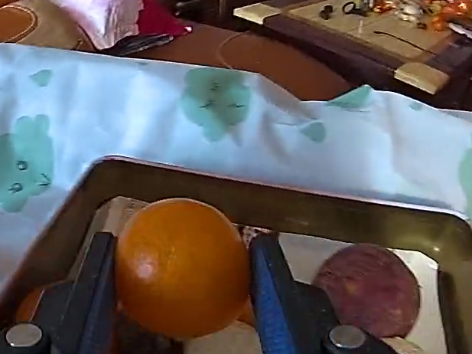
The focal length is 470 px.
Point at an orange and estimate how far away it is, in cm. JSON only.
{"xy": [181, 259], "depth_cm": 10.7}
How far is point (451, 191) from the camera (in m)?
0.233
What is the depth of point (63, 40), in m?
1.111
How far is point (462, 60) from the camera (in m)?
1.399
